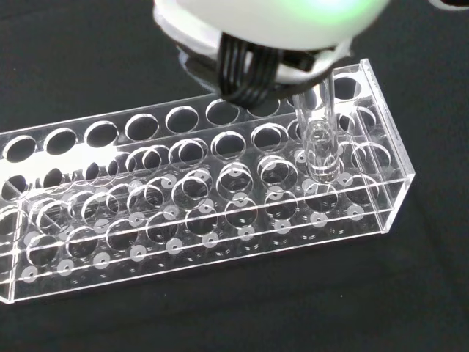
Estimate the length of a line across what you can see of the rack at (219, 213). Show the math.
Real size ≈ 10.5 cm
Edges: (181, 100), (212, 262)
Apparent size = √((212 - 181)² + (262 - 100)²) = 165 px
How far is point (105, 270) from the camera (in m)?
0.292
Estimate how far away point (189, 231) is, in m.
0.290
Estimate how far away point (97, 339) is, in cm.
27.3
